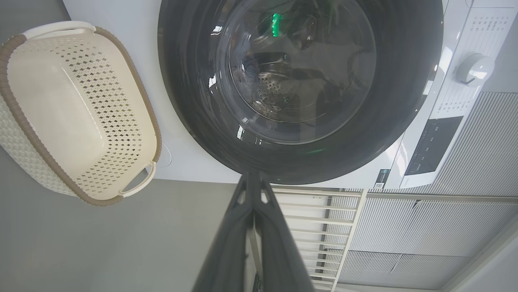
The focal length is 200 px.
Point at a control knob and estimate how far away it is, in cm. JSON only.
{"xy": [473, 69], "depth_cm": 31.0}
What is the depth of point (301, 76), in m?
0.40
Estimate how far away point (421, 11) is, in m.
0.26
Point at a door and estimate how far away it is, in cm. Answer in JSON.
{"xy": [190, 81], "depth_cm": 36.3}
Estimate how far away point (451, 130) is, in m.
0.39
